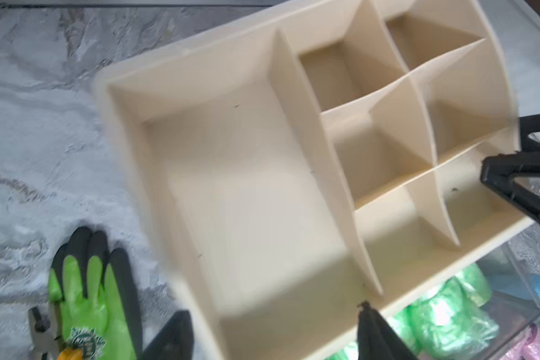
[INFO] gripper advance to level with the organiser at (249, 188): 9 cm
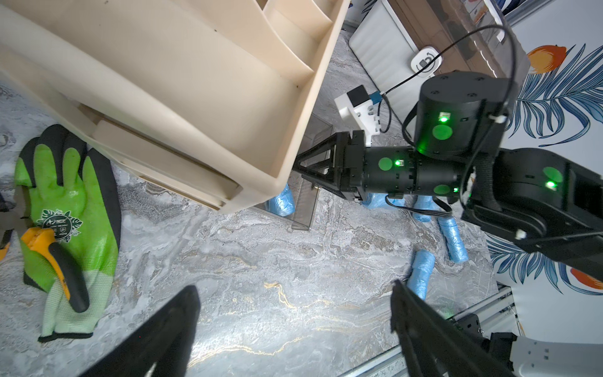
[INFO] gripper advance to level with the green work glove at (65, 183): 17 cm
